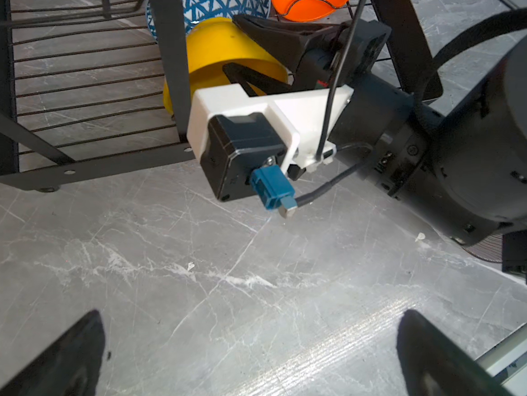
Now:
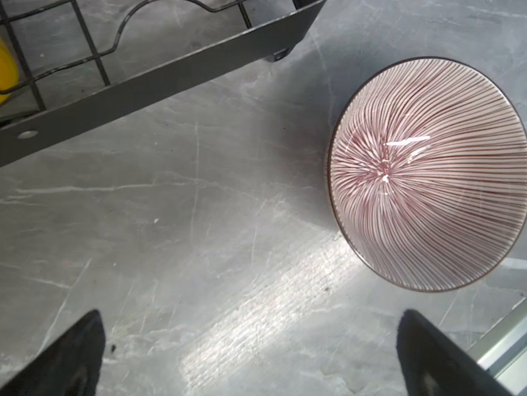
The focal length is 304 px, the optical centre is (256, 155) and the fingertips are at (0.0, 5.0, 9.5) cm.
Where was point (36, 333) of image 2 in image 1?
[233, 255]
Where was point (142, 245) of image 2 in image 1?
[300, 216]
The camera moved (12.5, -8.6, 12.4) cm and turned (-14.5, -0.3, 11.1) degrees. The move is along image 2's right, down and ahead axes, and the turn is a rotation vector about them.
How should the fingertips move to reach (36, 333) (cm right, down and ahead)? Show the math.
Same point in image 1: (233, 255)
Lens distortion: small
Without the rotation = (233, 255) rotated by (14.5, 0.3, -11.1) degrees = (247, 177)
Shift in x = 247 − 36 = 211 px
Pixels from centre = 247 − 256 = -9 px
Depth = (focal length × move right − pixels from centre × move ahead) / shift = (304 × 12.5 − (-9) × 12.4) / 211 = (3800 − (-111.6)) / 211 = 3911.6 / 211 = 18.5 cm
Right of the camera ≈ -13.4 cm
Down from the camera ≈ 10.2 cm
Offset = (right, down, depth) − fingertips = (-13.4, 10.2, 18.5) − (0.0, 5.0, 9.5) = (-13.4, 5.2, 9.0) cm
If I closed now, would that point be between the fingertips? no
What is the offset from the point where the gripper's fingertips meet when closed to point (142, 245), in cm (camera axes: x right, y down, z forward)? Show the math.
Same point in image 1: (300, 216)
Lens distortion: small
Without the rotation = (300, 216) rotated by (14.5, 0.3, -11.1) degrees = (304, 129)
Shift in x = 304 − 142 = 162 px
Pixels from centre = 304 − 256 = 48 px
Depth = (focal length × move right − pixels from centre × move ahead) / shift = (304 × 12.5 − 48 × 12.4) / 162 = (3800 − 595.2) / 162 = 3204.8 / 162 = 19.8 cm
Right of the camera ≈ -7.4 cm
Down from the camera ≈ 5.5 cm
Offset = (right, down, depth) − fingertips = (-7.4, 5.5, 19.8) − (0.0, 5.0, 9.5) = (-7.4, 0.5, 10.3) cm
If I closed now, would that point be between the fingertips? no
